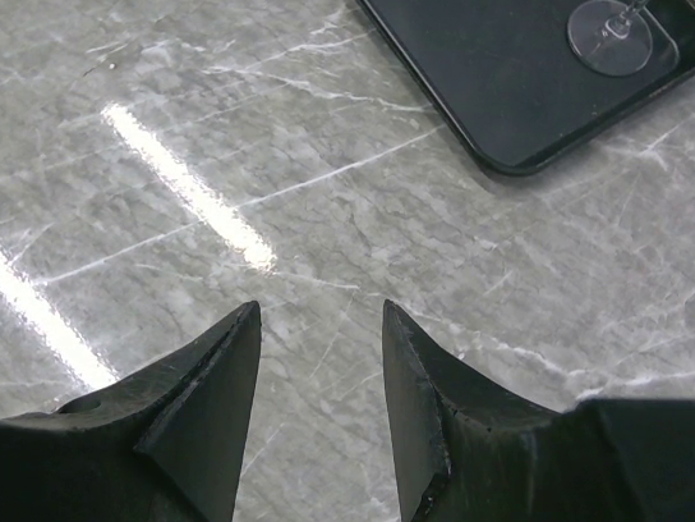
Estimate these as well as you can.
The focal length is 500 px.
- how much further is the spot at (532, 375) than the spot at (42, 440) from the cam
Measure in m. Return JSON.
- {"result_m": 0.30}
- How far off is the spot at (658, 191) from whoever took this picture (m)? Return JSON.
- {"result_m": 0.39}
- Distance of the spot at (405, 466) from the lens (m)? Return JSON.
- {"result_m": 0.10}
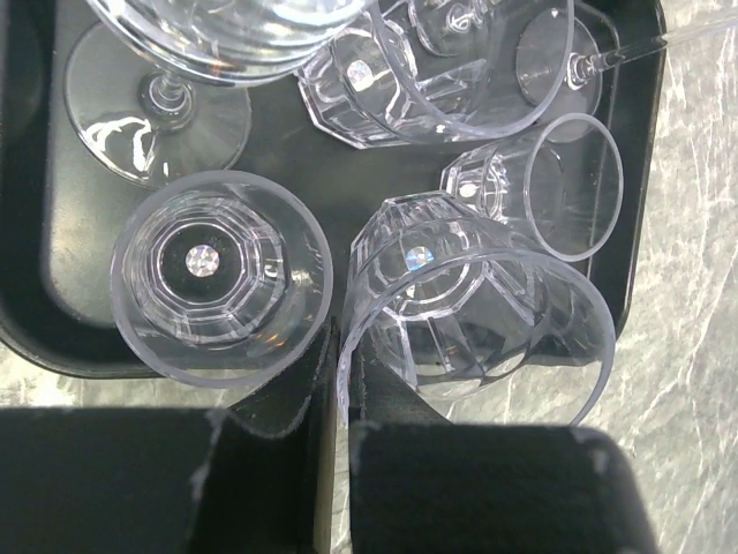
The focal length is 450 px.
- how much further is the spot at (27, 194) than the spot at (155, 55) from the cam
Measure in m. Return JSON.
- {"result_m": 0.08}
- How far off is the spot at (647, 323) from whoever took this picture (m)? Return JSON.
- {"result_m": 0.36}
- Distance of the spot at (165, 236) from the lens (m)? Return JSON.
- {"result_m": 0.18}
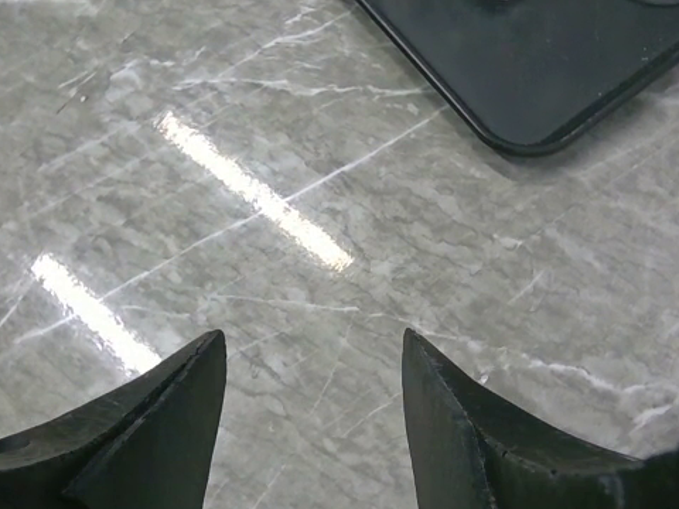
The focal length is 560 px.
- How far off is the spot at (405, 448) from whoever took this picture (m)? Return JSON.
- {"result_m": 0.31}
- Distance of the spot at (238, 419) from the lens (m)? Return JSON.
- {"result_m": 0.33}
